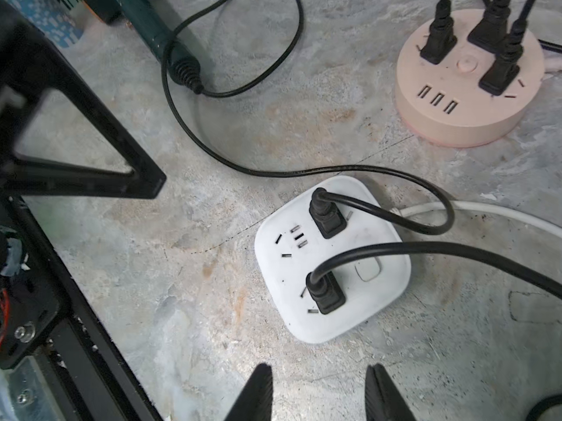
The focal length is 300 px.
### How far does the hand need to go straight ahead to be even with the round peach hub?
about 18.7 centimetres

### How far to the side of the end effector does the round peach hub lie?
right 11.9 centimetres

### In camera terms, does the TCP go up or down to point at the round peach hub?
up

